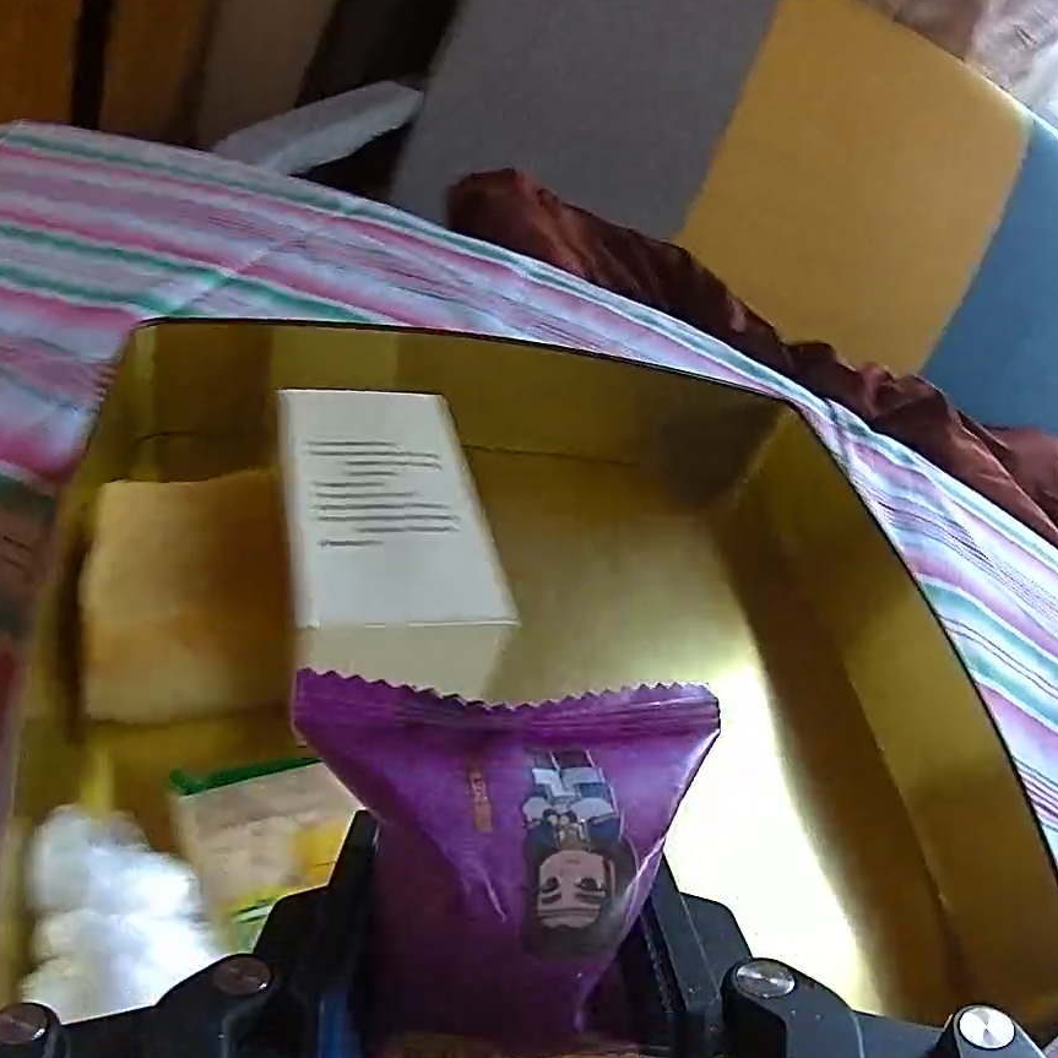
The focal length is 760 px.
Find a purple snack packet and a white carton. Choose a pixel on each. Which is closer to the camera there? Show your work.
Purple snack packet: pixel (516, 833), depth ≈ 8.7 cm
White carton: pixel (381, 526), depth ≈ 18.7 cm
Comparison: 8.7 < 18.7
Answer: purple snack packet
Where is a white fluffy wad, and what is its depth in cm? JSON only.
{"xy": [99, 906], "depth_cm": 12.4}
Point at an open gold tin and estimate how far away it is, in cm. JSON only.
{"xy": [909, 587], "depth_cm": 25.0}
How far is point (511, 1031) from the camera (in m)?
0.09
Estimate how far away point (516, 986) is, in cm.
8.5
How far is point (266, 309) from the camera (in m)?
0.34
